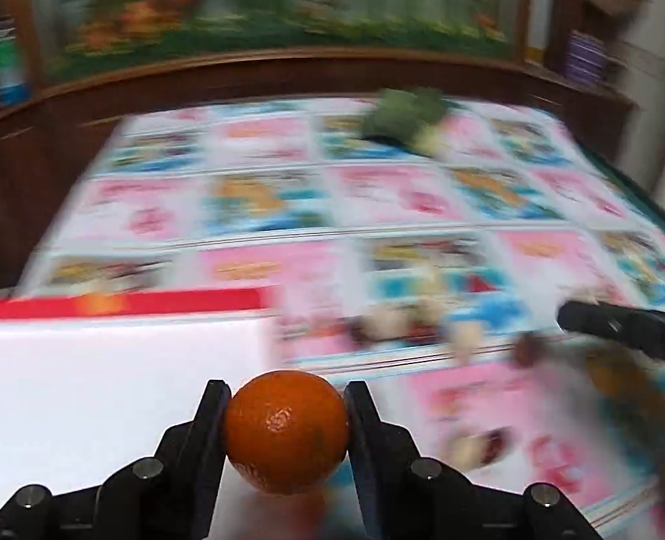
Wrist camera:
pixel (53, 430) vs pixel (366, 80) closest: pixel (53, 430)
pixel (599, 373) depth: 10.4 inches
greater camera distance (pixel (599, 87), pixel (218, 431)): pixel (599, 87)
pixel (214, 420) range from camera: 3.7 inches
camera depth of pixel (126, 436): 8.0 inches
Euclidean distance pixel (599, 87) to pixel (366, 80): 39.2 inches
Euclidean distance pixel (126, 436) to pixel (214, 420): 6.1 inches
